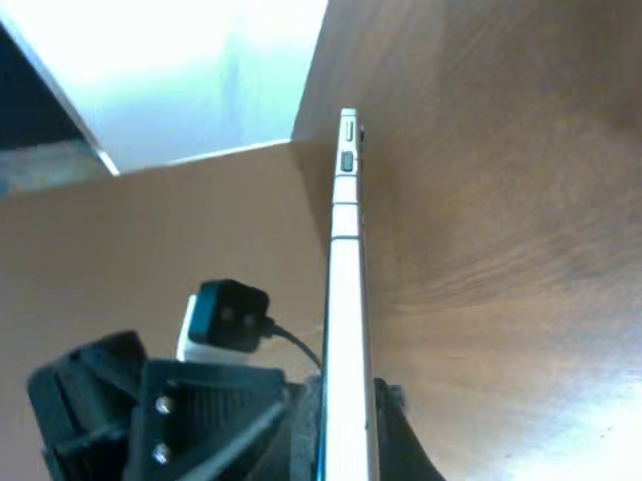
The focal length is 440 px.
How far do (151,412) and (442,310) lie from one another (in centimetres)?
34.1

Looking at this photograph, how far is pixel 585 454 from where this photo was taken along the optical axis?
0.304 metres

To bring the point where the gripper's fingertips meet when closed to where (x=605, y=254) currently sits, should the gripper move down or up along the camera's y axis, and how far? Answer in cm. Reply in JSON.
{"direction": "up", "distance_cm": 2.6}

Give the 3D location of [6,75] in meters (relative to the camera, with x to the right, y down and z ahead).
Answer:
(-0.501, -0.264, 0.728)

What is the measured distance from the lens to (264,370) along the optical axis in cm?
19.1

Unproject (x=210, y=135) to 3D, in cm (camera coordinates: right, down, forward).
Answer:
(-21.3, -20.5, 86.5)

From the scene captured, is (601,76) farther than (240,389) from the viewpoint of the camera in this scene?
Yes

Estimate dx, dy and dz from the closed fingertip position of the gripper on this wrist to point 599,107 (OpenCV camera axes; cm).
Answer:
(15.0, -11.0, 13.6)

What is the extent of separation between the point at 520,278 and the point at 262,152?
2.383 ft

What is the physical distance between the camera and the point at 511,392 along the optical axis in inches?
14.79

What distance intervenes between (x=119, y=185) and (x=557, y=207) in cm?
84.0

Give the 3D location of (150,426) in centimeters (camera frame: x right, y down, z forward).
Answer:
(-7.3, 8.1, 19.3)

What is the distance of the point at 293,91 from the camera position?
30.77 inches

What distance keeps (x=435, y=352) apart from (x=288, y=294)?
0.444m

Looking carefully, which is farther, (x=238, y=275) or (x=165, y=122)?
(x=238, y=275)

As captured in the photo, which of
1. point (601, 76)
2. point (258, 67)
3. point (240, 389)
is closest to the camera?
point (240, 389)

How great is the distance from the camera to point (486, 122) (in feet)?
1.079

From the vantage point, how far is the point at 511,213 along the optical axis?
1.060 ft

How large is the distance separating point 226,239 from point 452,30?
66.3 cm

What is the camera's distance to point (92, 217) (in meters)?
0.879

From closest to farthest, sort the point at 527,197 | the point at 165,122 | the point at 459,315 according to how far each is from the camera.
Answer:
1. the point at 527,197
2. the point at 459,315
3. the point at 165,122

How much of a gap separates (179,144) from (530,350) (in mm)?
745

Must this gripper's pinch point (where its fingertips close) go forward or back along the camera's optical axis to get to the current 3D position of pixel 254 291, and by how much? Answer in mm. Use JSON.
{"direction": "forward", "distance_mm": 208}

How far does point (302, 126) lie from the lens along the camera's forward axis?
85.1 cm

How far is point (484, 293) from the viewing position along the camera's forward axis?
15.07 inches

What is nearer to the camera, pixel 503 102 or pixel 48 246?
pixel 503 102

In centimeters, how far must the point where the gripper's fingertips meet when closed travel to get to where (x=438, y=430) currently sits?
53.0
